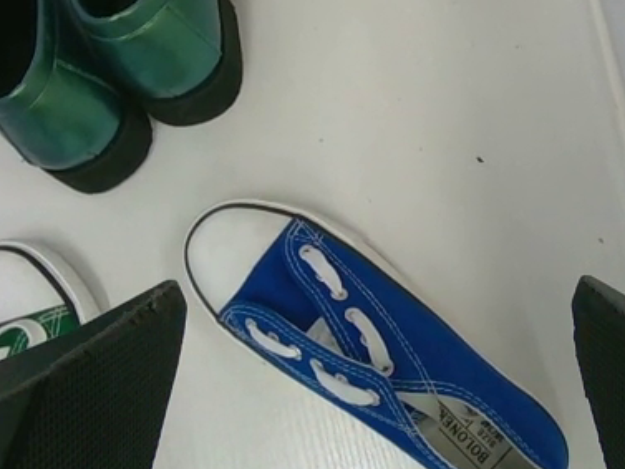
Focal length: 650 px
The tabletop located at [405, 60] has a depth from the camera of 0.425 meters.
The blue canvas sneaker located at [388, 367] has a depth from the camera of 0.327 meters.
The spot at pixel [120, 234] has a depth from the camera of 0.443 meters.
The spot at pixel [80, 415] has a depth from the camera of 0.104 meters.
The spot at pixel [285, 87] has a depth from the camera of 0.441 meters.
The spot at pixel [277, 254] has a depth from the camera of 0.370 meters.
